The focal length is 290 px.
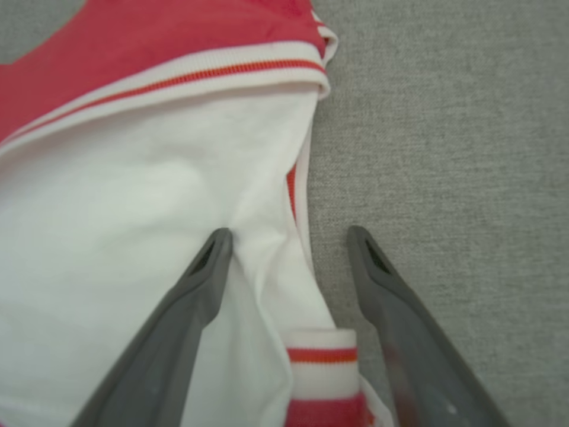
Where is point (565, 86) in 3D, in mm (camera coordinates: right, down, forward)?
(105, -48, 107)

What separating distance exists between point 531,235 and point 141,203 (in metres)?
0.133

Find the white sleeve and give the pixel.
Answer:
[105,225]

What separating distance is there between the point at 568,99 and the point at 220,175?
130mm

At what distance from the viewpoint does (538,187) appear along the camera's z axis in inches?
3.90

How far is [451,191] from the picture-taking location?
0.330 feet

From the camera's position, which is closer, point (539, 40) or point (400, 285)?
point (400, 285)

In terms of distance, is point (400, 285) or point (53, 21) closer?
point (400, 285)

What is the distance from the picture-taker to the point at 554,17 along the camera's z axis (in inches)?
4.50

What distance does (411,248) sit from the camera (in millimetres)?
98

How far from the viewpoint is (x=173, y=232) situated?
0.332 feet

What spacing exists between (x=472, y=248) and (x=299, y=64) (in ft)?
0.268

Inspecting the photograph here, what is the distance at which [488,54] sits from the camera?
111 mm

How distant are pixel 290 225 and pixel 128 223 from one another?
0.189ft

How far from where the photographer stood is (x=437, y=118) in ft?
0.349

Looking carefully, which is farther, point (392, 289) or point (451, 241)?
point (451, 241)

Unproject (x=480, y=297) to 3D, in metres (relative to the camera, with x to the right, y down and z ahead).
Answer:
(0.063, 0.027, 0.094)

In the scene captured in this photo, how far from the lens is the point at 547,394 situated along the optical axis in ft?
0.289
